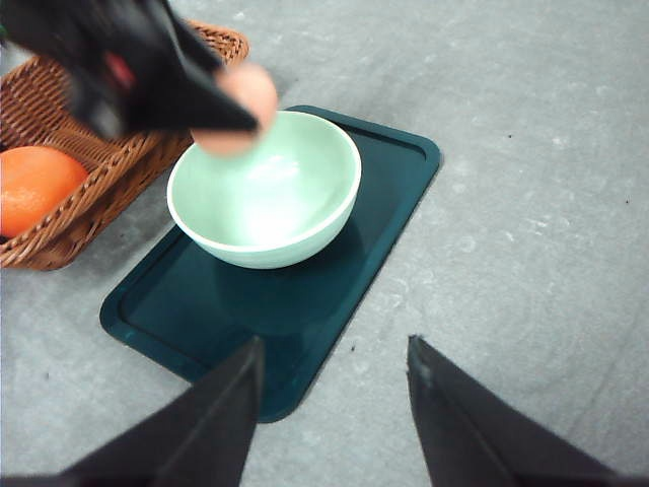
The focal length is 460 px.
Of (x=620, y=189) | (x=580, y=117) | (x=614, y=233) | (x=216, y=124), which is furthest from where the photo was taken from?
(x=580, y=117)

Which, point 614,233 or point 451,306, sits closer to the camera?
point 451,306

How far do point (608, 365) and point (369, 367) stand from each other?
14.5 centimetres

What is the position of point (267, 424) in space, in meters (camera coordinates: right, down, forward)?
(-0.040, 0.110, 0.278)

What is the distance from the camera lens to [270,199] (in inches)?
14.39

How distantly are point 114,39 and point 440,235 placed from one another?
0.246 meters

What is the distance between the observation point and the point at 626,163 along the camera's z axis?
375 mm

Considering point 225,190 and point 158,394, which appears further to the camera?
point 225,190

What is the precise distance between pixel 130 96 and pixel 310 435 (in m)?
0.208

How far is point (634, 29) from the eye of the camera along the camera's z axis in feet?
1.597

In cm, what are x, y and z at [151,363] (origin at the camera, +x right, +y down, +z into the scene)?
(-12.2, 8.1, 30.8)

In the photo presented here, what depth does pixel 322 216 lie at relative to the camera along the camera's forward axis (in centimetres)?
34.7

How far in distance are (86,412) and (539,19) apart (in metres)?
0.570

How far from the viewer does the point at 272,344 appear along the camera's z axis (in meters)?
0.304

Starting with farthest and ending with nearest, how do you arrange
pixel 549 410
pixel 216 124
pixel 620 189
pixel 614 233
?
1. pixel 620 189
2. pixel 614 233
3. pixel 549 410
4. pixel 216 124

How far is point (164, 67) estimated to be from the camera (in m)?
0.215

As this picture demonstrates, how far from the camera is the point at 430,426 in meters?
0.101

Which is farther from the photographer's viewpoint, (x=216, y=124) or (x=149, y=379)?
(x=149, y=379)

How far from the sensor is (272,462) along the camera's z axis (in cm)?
26.5

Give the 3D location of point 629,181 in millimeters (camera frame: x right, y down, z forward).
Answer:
(234, -48, 364)

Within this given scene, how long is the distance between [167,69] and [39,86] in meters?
0.300

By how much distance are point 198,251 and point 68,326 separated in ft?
0.341

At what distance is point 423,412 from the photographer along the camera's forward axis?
106 millimetres
